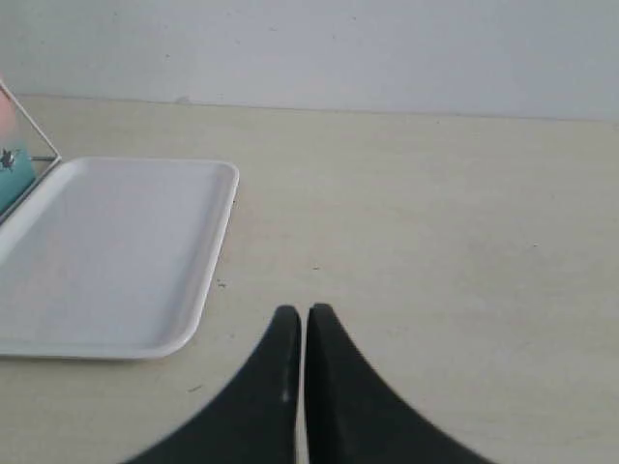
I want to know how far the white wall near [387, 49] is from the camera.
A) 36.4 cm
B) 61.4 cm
B
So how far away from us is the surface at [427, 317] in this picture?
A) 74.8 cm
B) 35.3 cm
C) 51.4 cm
B
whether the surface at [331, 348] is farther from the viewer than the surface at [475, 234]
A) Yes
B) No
B
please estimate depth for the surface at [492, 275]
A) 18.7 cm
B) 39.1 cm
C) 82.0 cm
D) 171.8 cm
B
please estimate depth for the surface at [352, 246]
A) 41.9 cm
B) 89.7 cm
A
